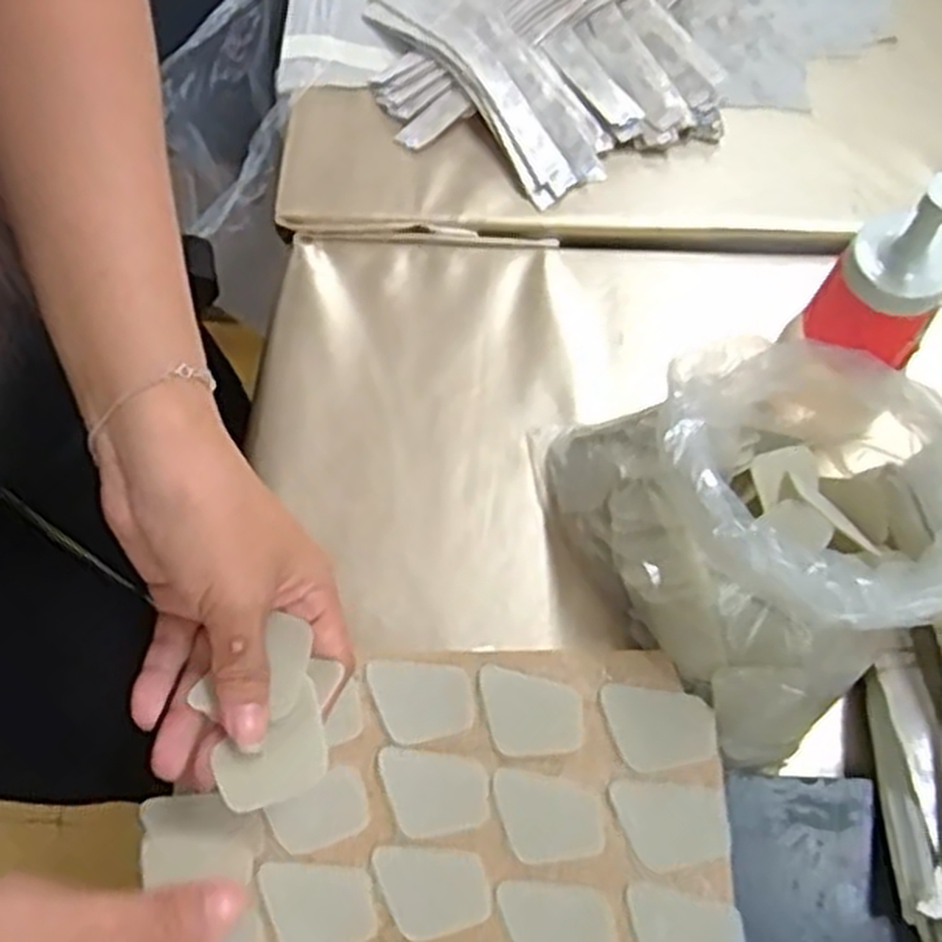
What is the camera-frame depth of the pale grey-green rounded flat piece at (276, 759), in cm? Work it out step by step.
Edge pixels: (221, 797), (323, 720)
Real size across the view ≈ 4.8 cm
Apparent size = sqrt((323 - 221)^2 + (797 - 720)^2) = 128 px
Focal length ≈ 950 px
Depth = focal length * real size / apparent size = 950 * 4.8 / 128 = 35.6 cm
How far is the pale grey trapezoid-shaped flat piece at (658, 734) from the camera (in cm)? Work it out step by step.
Edge pixels: (607, 727), (714, 727)
Real size across the view ≈ 4.8 cm
Apparent size = 714 - 607 = 107 px
Depth = focal length * real size / apparent size = 950 * 4.8 / 107 = 42.6 cm
